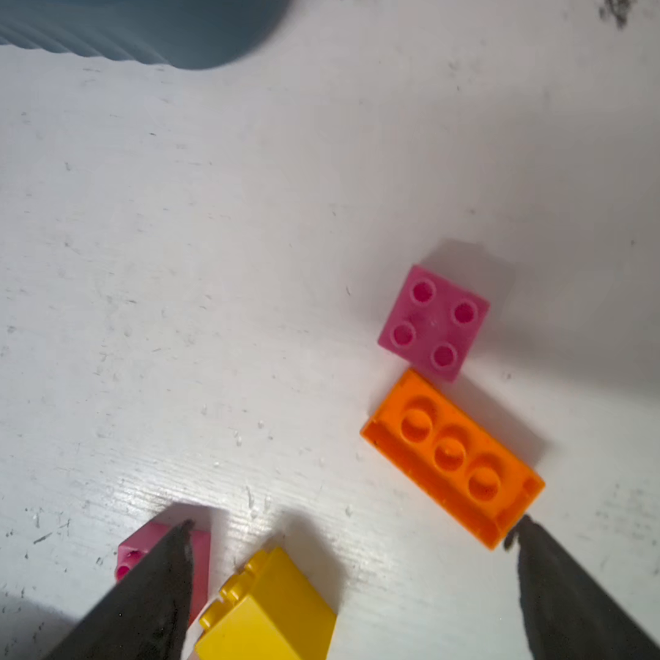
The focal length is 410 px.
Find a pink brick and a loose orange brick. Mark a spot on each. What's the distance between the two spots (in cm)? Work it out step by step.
Pink brick: at (433, 322), depth ≈ 15.1 cm
Loose orange brick: at (451, 457), depth ≈ 16.0 cm
Gap in the image plane ≈ 5.0 cm
Depth gap = 16.0 - 15.1 = 0.9 cm
Straight-line distance = √(gap in the image plane² + depth gap²) = √(5.0² + 0.9²) = 5.1 cm
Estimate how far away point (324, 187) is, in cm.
17.6
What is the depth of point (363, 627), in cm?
17.4
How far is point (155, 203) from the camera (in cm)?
18.8
